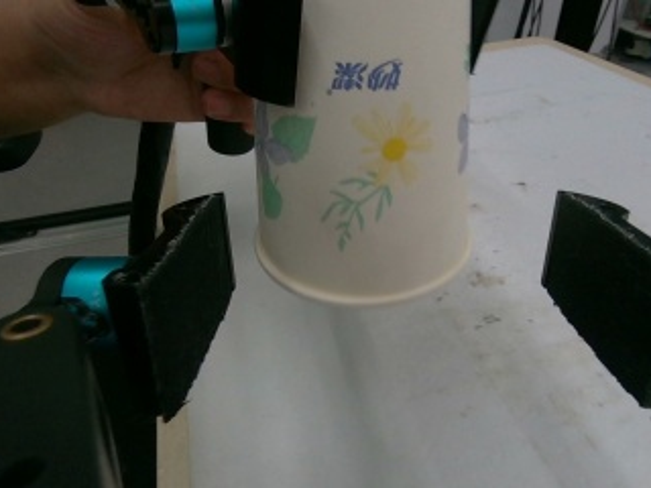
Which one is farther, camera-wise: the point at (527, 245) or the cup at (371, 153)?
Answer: the point at (527, 245)
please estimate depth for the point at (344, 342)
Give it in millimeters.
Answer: 234mm
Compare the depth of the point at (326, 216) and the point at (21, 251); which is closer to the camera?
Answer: the point at (326, 216)
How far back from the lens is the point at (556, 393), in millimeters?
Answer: 199mm
